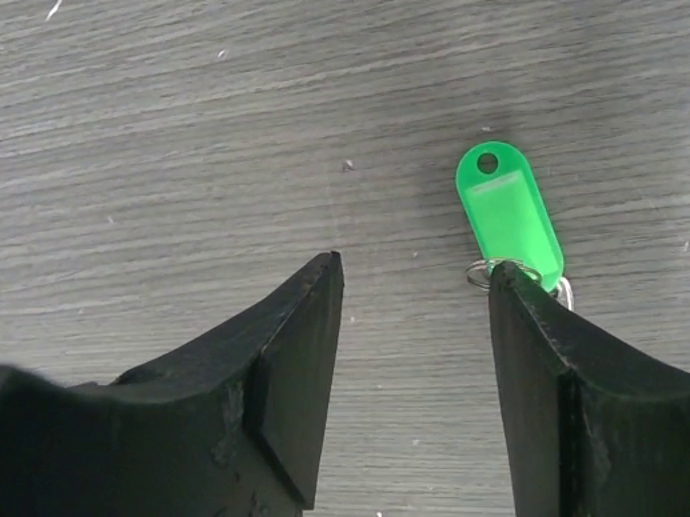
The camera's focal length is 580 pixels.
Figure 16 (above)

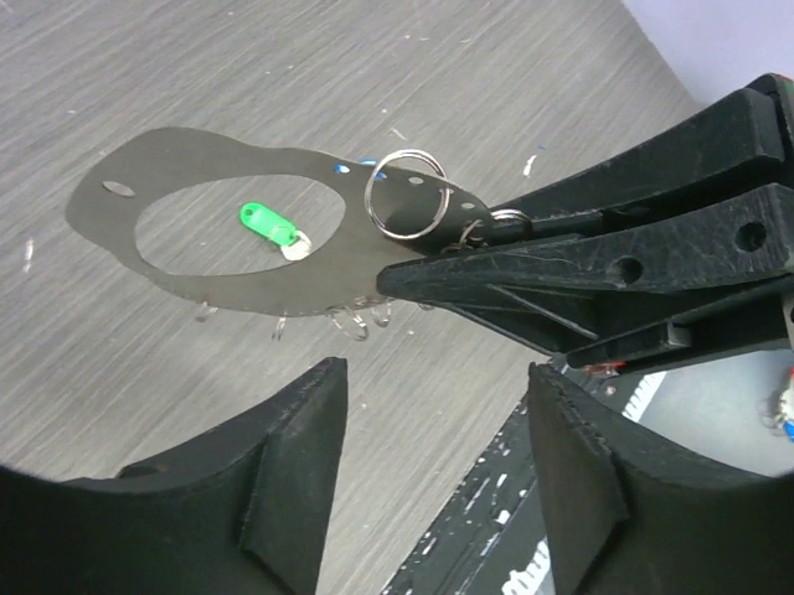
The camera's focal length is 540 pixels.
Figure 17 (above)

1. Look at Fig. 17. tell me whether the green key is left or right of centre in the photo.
left
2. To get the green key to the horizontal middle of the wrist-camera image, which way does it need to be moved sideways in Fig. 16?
left
